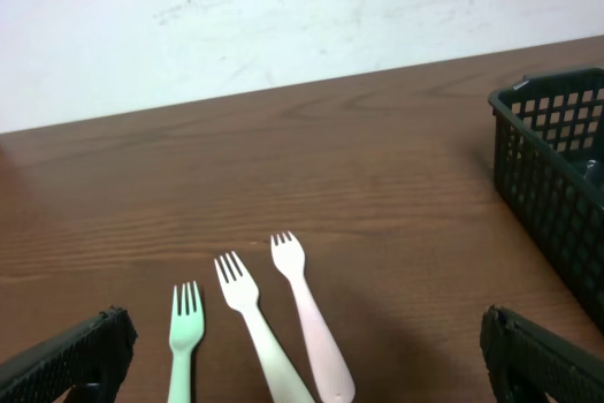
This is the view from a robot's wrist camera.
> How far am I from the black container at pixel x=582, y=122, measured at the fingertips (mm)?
349 mm
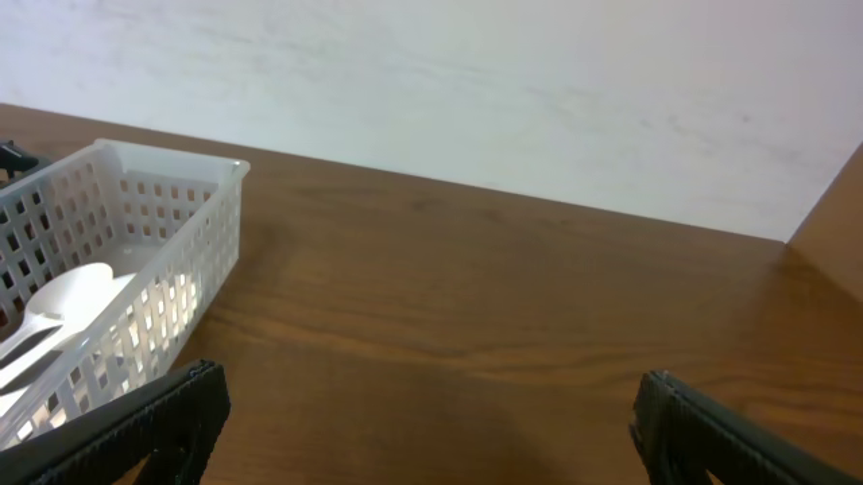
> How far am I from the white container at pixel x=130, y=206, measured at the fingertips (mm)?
379 mm
